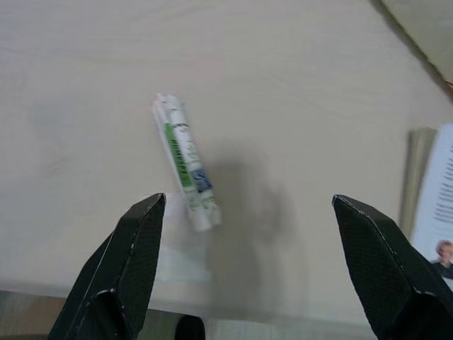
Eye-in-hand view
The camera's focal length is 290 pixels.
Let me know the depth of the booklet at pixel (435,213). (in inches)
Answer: 9.9
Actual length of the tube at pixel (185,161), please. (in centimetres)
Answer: 14.6
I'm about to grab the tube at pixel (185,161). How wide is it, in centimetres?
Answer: 2.8
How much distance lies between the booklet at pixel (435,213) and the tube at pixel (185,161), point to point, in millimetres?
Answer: 229
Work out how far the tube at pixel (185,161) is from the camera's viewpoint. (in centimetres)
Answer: 26.9
